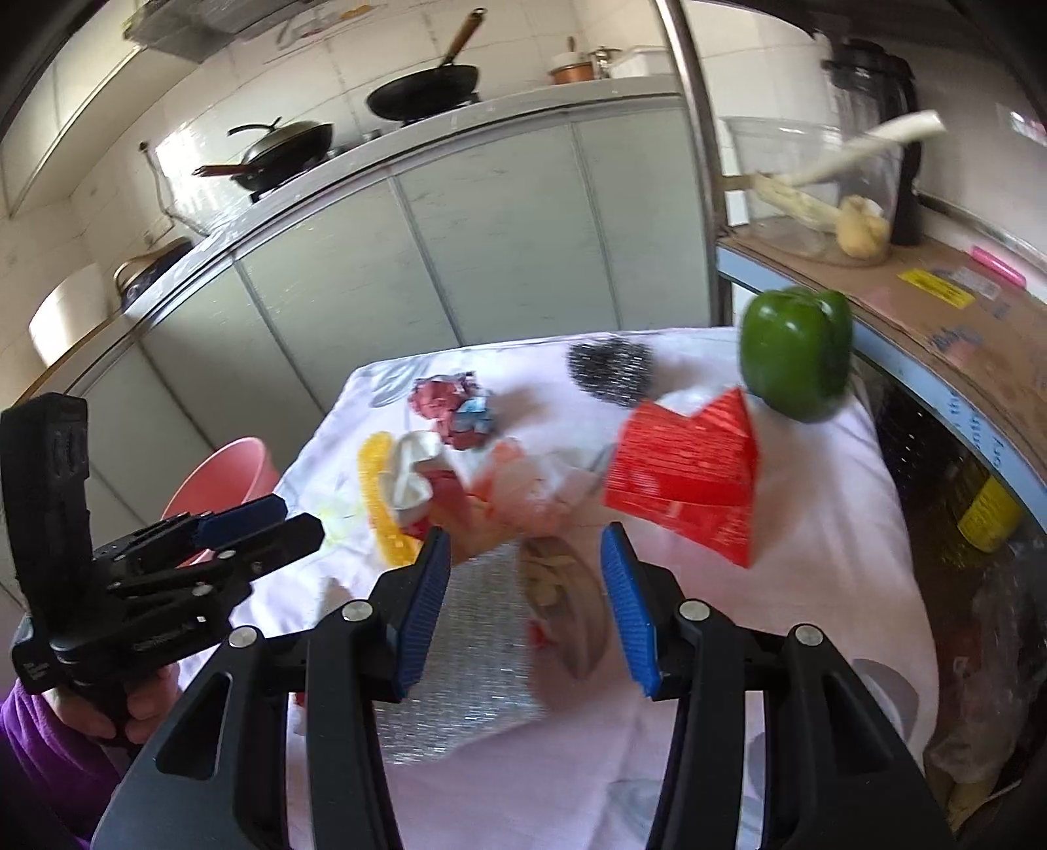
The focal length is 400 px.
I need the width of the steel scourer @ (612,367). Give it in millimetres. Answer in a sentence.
The real-world width of the steel scourer @ (612,367) is close to 69 mm.
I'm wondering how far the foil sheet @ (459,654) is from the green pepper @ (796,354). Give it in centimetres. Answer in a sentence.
The segment joining the green pepper @ (796,354) and the foil sheet @ (459,654) has a length of 24.5 cm.
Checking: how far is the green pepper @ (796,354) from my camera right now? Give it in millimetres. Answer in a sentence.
From where the picture was taken, the green pepper @ (796,354) is about 205 mm away.
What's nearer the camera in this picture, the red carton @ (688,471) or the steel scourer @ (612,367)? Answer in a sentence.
Of the red carton @ (688,471) and the steel scourer @ (612,367), the one in front from the camera's view is the red carton.
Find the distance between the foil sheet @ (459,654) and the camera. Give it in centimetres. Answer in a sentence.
Looking through the camera, the foil sheet @ (459,654) is about 13.9 cm away.
